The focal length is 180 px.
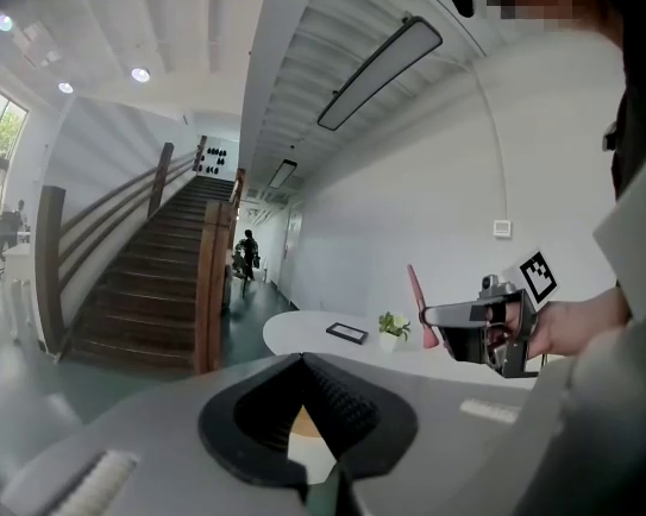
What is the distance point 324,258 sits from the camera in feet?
8.136

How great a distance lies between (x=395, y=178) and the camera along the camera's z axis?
1.495 m

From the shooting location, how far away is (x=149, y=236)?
1.812m

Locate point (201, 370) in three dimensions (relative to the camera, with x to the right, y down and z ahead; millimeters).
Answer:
(-834, 788, 953)

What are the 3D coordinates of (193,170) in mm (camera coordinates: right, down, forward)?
(-3500, -2483, 3964)

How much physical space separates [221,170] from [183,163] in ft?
10.470

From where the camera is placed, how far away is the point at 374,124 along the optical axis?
5.887 feet

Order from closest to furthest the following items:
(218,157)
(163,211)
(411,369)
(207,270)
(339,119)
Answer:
(411,369) < (207,270) < (339,119) < (163,211) < (218,157)

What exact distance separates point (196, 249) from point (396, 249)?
2.329m

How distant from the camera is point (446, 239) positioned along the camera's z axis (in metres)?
1.046

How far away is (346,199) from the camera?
84.97 inches

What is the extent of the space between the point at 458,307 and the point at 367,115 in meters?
2.238

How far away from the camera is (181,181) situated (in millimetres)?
3237

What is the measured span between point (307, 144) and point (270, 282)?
3.755 meters

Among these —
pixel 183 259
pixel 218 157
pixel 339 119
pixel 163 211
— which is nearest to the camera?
pixel 339 119

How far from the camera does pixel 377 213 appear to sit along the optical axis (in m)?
1.657

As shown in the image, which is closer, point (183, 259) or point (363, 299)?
point (363, 299)

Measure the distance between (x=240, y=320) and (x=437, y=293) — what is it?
2327mm

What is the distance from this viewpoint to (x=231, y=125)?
4976 millimetres

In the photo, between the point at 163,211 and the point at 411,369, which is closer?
the point at 411,369

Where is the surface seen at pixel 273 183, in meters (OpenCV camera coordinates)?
(-0.948, -1.460, 3.278)

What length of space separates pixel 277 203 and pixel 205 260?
4.138 metres

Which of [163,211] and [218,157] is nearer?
[163,211]
